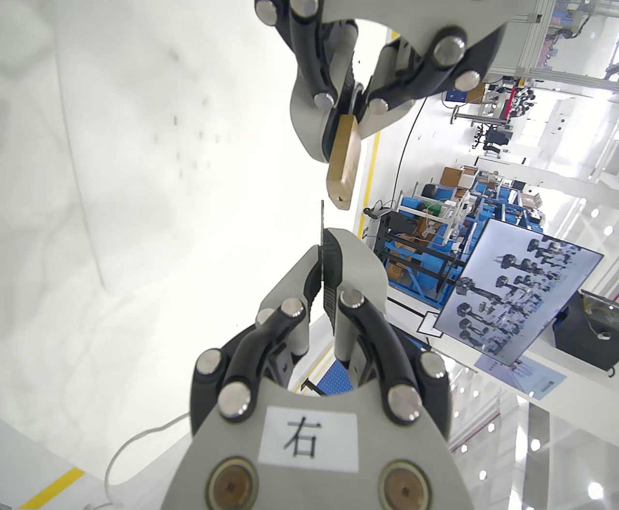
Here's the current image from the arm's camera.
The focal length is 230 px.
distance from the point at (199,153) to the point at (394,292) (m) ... 3.08
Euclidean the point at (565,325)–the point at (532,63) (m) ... 2.50
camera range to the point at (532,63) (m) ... 1.95
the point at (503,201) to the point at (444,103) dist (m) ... 2.73
